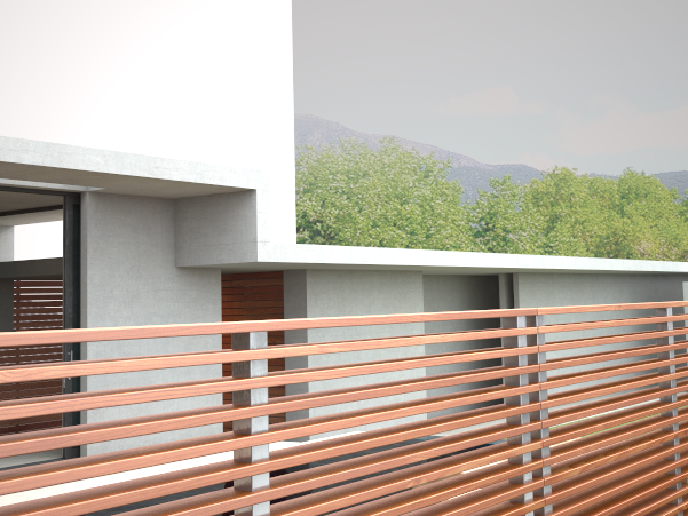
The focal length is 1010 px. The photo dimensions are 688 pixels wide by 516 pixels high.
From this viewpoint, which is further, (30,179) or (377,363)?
(30,179)

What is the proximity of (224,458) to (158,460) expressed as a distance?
31.9 ft

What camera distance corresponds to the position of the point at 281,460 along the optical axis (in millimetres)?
3199

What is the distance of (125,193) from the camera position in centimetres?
1309

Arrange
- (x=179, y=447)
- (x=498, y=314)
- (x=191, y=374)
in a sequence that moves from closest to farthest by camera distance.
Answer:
1. (x=179, y=447)
2. (x=498, y=314)
3. (x=191, y=374)

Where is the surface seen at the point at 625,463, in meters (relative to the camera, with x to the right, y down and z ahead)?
(1.52, 1.11, 5.45)

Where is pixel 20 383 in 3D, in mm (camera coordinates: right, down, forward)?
(-5561, 2153, 17925)

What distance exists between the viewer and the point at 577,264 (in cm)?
2037

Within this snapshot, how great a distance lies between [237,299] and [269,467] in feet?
46.2

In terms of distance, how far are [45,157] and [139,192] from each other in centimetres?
261

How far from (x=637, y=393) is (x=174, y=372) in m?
8.85

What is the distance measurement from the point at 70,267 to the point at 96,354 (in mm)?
1118

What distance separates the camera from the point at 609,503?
5260 mm

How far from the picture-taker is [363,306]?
672 inches

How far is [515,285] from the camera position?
21.5 meters

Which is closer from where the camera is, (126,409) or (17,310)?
(126,409)

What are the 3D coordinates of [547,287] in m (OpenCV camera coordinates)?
(4.58, 0.67, 22.56)

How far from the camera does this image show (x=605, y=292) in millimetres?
25070

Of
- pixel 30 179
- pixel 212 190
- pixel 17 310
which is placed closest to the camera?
pixel 30 179

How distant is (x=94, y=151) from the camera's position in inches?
430

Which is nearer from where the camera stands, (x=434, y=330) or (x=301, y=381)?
(x=301, y=381)

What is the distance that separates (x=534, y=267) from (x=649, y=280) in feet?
32.7

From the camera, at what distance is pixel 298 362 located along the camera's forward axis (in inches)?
630
